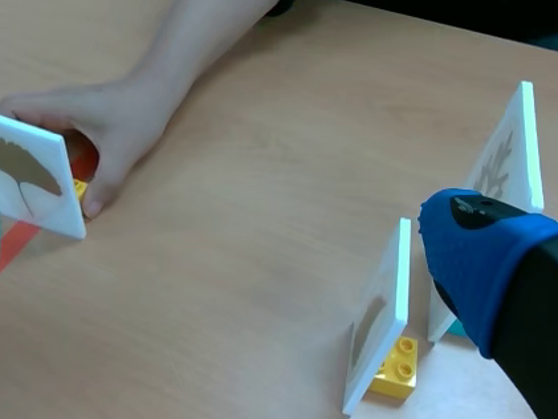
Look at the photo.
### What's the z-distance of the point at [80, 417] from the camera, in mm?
Roughly 304 mm from the viewpoint.

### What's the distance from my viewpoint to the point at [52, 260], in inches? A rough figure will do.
I'd say 15 in.

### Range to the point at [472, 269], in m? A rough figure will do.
It's roughly 0.10 m from the lens.

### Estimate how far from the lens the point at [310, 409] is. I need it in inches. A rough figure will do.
13 in or so.

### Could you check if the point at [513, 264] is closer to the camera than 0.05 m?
no

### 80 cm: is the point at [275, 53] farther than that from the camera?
no

